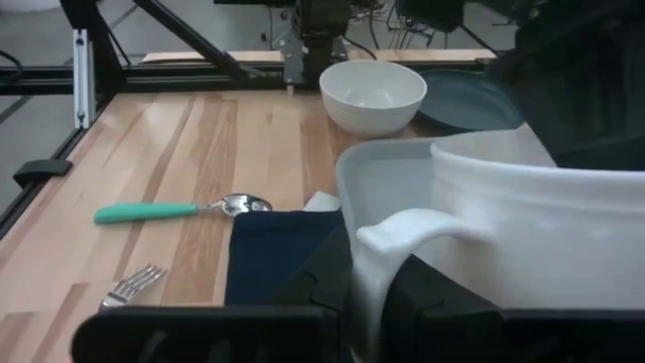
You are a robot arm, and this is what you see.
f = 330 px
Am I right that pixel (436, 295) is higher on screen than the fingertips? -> Nope.
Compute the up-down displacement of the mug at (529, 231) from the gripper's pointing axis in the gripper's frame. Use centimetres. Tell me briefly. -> 1.0 cm up in the tool frame.
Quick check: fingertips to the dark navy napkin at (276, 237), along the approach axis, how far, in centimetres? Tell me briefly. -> Something like 19.9 cm.
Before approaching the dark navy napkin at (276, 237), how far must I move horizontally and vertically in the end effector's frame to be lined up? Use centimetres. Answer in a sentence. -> It's 6.0 cm to the left and 11.3 cm down in the gripper's frame.
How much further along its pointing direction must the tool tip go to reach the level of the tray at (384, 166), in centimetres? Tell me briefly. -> Roughly 32.6 cm.
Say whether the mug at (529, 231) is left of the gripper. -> nope
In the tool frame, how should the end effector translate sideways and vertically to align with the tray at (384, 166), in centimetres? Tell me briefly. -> It's 6.9 cm to the right and 7.8 cm down.
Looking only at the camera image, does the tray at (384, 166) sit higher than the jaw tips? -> Yep.
